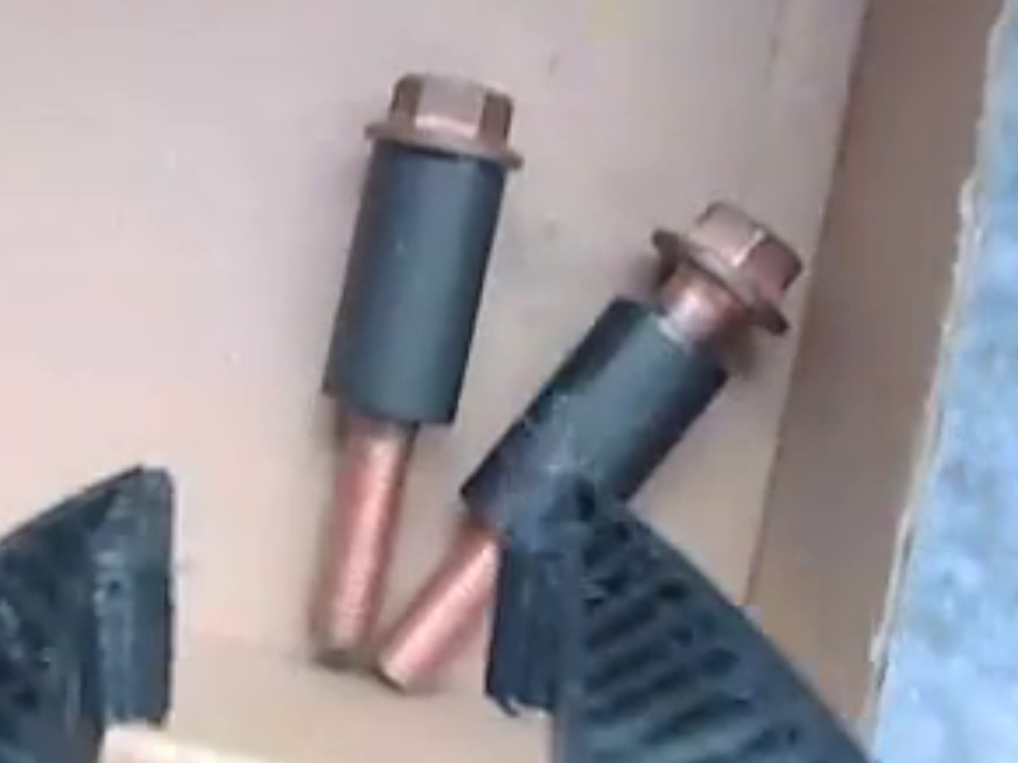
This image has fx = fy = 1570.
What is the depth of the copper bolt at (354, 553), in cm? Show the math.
Real size: about 3.4 cm
Endpoints: (332, 664), (381, 421)
Size in the image = sqrt((381 - 332)^2 + (664 - 421)^2) = 248 px
Depth = focal length * real size / size in the image = 1570 * 3.4 / 248 = 21.5 cm
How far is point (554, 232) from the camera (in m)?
0.214
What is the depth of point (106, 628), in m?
0.113
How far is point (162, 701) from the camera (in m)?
0.117
